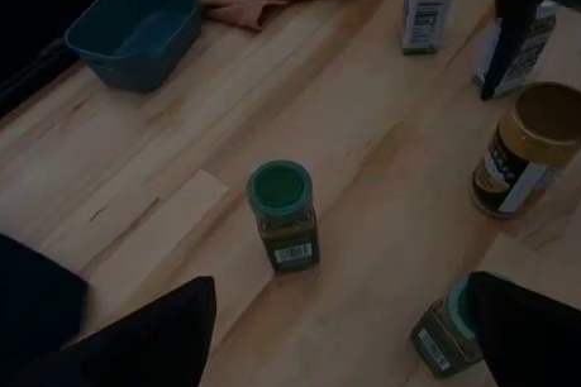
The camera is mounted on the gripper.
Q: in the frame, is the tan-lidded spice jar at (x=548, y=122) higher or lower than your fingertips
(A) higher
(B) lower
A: (A) higher
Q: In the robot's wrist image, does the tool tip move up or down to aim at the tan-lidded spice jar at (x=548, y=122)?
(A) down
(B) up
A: (B) up
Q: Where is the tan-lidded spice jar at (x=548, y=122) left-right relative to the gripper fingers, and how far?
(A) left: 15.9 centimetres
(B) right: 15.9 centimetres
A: (B) right: 15.9 centimetres
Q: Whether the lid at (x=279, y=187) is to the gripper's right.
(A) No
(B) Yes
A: (A) No
